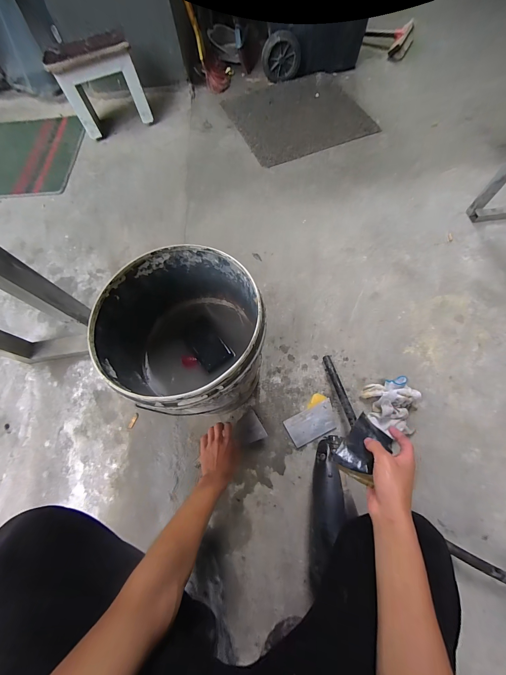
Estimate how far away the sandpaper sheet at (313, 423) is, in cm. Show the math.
Opposite edges: (289, 435), (334, 413)
True size ≈ 13.7 cm
Size in the image = √((334 − 289)² + (435 − 413)²) = 50 px
Focal length ≈ 280 px
Distance = focal length × true size / size in the image = 280 × 13.7 / 50 = 76.7 cm
